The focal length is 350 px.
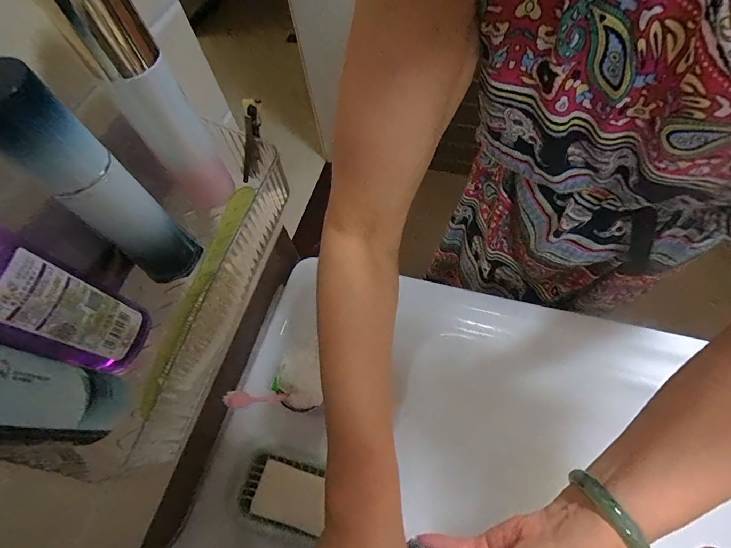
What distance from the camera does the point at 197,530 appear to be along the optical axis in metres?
0.412

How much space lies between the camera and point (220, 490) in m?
0.440

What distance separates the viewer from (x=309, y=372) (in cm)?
41.7

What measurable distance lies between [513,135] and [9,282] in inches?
13.94

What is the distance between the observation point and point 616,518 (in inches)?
10.23

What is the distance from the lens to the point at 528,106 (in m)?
0.266

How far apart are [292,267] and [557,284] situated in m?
0.458

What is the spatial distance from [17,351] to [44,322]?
0.020 m

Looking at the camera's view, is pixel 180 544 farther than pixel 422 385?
No

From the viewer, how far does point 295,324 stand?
552 mm

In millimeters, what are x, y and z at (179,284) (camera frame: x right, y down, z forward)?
(-146, 8, 275)

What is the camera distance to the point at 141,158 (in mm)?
286

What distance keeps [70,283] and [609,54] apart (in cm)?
33.2

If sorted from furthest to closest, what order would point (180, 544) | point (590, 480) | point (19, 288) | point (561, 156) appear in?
1. point (180, 544)
2. point (561, 156)
3. point (590, 480)
4. point (19, 288)

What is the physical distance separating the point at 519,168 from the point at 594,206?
0.143 m

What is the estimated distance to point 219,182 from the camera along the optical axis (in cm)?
33.9

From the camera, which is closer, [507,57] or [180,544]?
[507,57]

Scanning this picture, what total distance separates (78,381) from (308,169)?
43.4cm

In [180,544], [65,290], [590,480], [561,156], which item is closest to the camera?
[65,290]

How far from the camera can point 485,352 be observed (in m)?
0.533

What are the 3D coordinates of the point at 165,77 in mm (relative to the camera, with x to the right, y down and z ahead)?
(-125, -123, 218)

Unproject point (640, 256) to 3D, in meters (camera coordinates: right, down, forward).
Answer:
(0.336, -0.022, 0.427)
